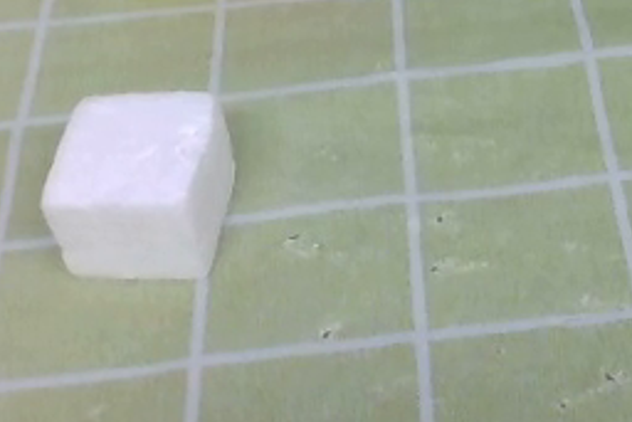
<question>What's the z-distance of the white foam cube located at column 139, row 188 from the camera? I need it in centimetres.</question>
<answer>34 cm</answer>
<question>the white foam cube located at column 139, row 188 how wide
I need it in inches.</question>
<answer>2 in</answer>
